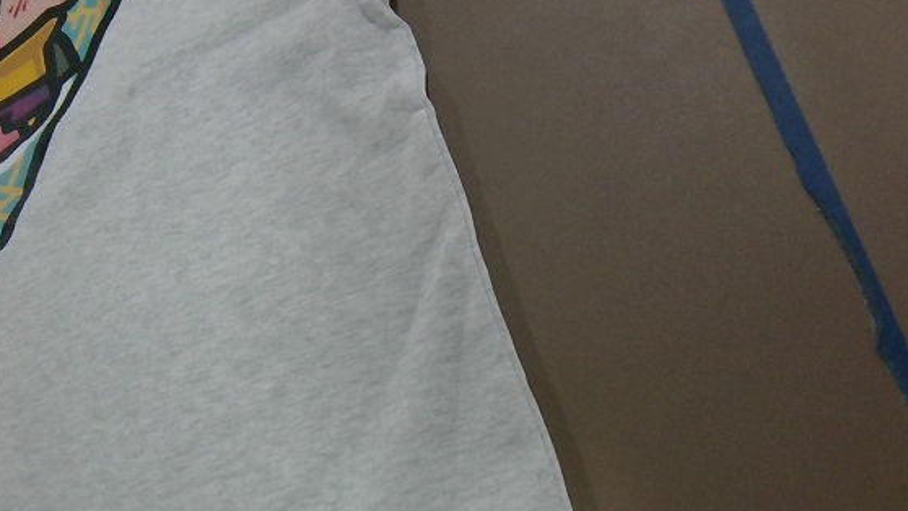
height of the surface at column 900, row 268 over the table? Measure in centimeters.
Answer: 0.0
